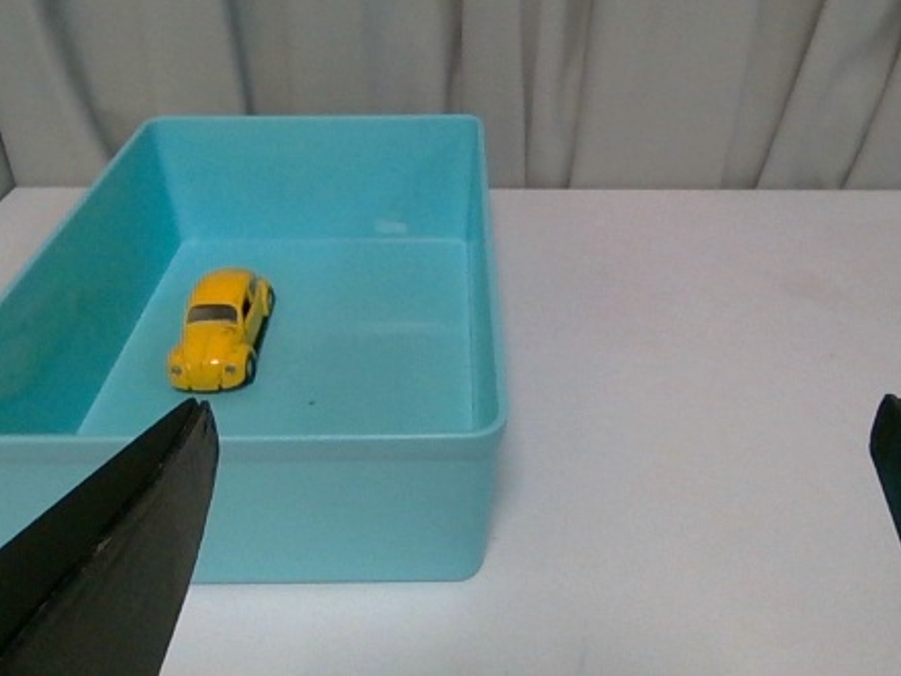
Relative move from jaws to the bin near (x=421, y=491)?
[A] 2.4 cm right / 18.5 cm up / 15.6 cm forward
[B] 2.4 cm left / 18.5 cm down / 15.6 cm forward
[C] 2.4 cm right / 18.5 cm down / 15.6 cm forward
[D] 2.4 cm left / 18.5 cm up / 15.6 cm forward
[B]
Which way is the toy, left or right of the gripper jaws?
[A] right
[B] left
[B]
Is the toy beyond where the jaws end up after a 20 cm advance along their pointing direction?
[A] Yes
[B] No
[A]
